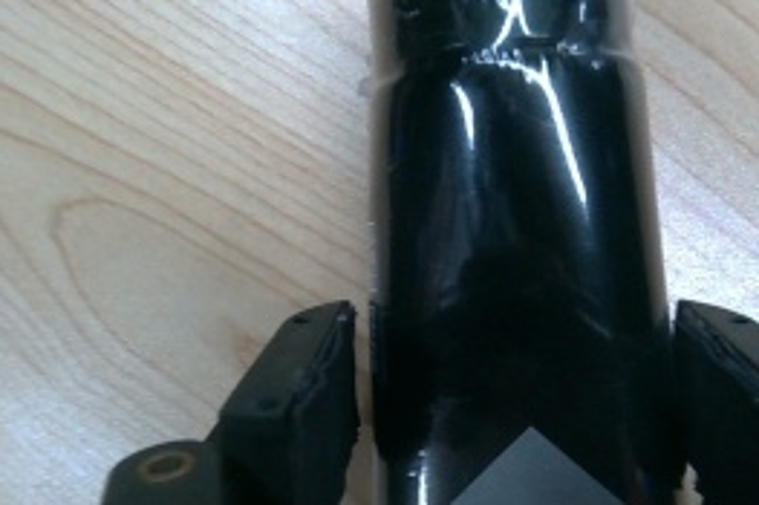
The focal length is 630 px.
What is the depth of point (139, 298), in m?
0.115
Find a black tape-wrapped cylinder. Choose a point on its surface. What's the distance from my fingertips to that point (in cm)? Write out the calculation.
Where the fingertips would meet: at (507, 347), depth: about 11.2 cm
Black tape-wrapped cylinder: at (520, 315), depth: about 7.7 cm
Forward = object depth - fingertip depth = 7.7 - 11.2 = -3.5 cm
Right of the fingertips: about -0.1 cm
Down from the fingertips: about -0.6 cm
Distance = sqrt(forward^2 + right^2 + down^2) = sqrt((-3.5)^2 + (-0.1)^2 + (-0.6)^2) = 3.6 cm
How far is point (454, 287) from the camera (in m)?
0.078
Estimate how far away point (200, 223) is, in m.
0.115
